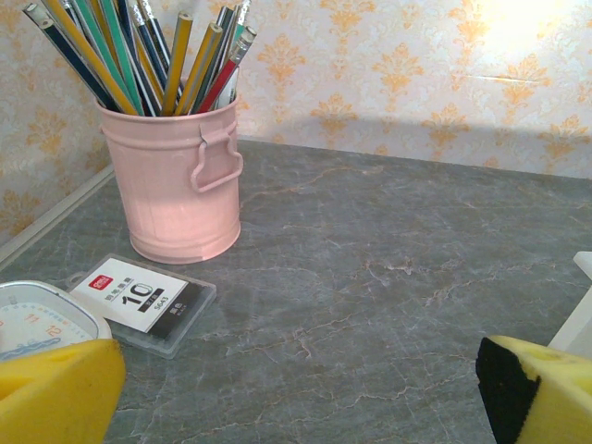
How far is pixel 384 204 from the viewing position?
0.363 metres

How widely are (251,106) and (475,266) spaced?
1.097 feet

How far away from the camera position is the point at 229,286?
0.261 m

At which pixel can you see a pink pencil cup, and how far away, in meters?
(176, 180), 0.237 meters

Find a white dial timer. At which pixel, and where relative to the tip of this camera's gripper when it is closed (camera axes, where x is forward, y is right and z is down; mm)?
(37, 319), offset (96, -135, 16)

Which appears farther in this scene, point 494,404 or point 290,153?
point 290,153

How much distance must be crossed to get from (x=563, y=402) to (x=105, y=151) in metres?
0.533

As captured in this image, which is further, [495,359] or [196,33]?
[196,33]

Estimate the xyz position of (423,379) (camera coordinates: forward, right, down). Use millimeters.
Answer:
(208, 76, 90)

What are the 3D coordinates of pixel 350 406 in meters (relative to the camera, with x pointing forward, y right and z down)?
(0.193, 0.031, 0.098)

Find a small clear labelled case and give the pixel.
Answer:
(139, 301)

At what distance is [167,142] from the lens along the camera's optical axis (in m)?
0.221

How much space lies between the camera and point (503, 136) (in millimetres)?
454

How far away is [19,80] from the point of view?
0.345 metres

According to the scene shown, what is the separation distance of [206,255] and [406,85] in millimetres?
322

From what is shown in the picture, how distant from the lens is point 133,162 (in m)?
0.231

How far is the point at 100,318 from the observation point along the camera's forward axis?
0.188 metres

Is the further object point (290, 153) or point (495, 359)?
point (290, 153)

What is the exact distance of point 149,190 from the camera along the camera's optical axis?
24.1 centimetres

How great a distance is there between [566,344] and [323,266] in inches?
6.10
